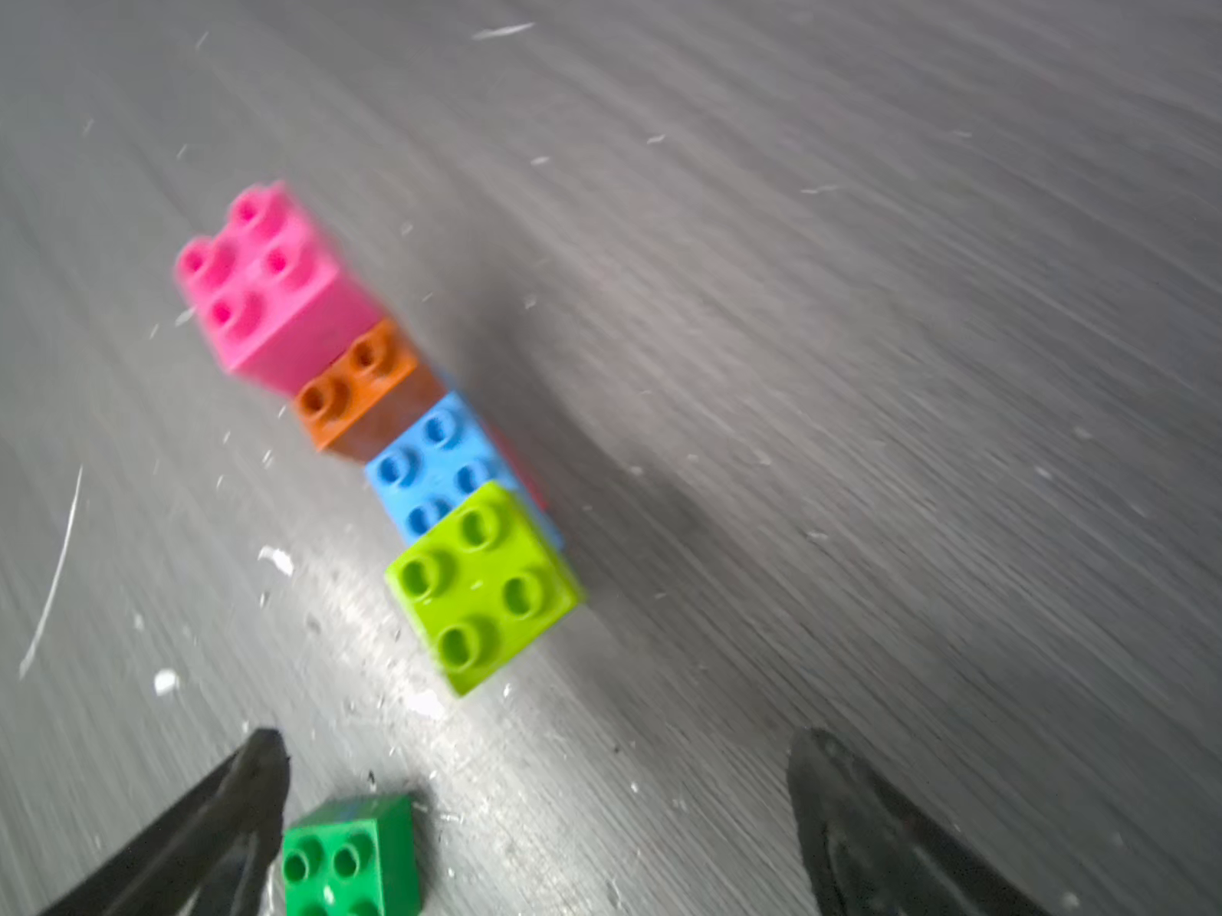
After rotating the image 360 degrees, does the lime-green brick located at <484, 585> appear to the left of the pink brick located at <280, 304>?
=> No.
To swap the lime-green brick located at <484, 585> and the pink brick located at <280, 304>, which way should someone at the camera slide the lime-green brick located at <484, 585>, right or left?
=> Left.
If paint floods the photo upward from the bottom, does the pink brick located at <280, 304> stay clear of it longer than the blue studded plastic brick located at <444, 458>?
=> Yes.
